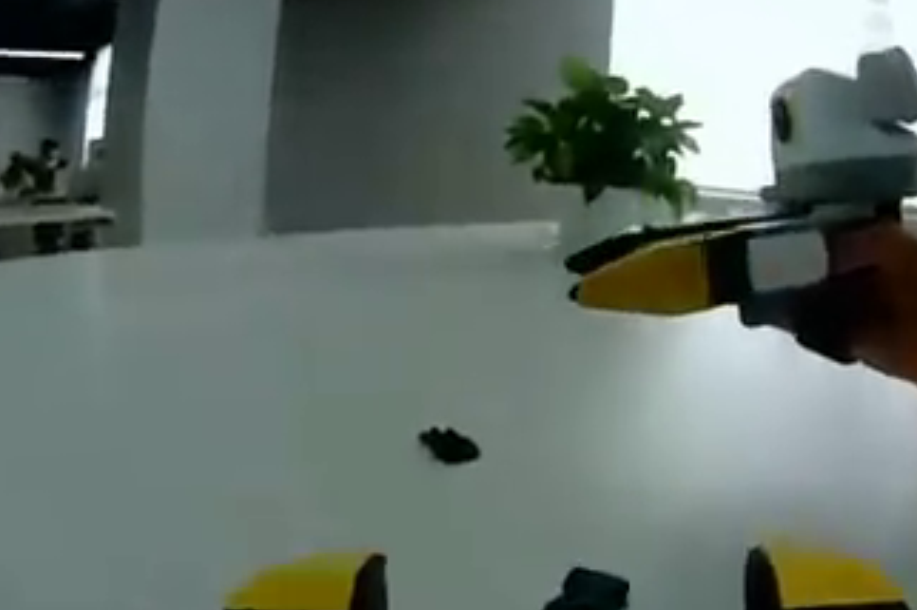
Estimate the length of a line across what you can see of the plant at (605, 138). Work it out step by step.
Physical size: about 30.2 cm
Edge pixels: (527, 109), (677, 165)
Size in the image = sqrt((677 - 527)^2 + (165 - 109)^2) = 160 px
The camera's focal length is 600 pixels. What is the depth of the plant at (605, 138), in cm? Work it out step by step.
Depth = focal length * physical size / size in the image = 600 * 30.2 / 160 = 113.2 cm
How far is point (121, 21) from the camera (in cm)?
223.4
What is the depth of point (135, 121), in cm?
215.3
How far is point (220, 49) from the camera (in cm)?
236.8
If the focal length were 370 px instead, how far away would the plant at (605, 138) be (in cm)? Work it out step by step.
Depth = focal length * physical size / size in the image = 370 * 30.2 / 160 = 69.8 cm
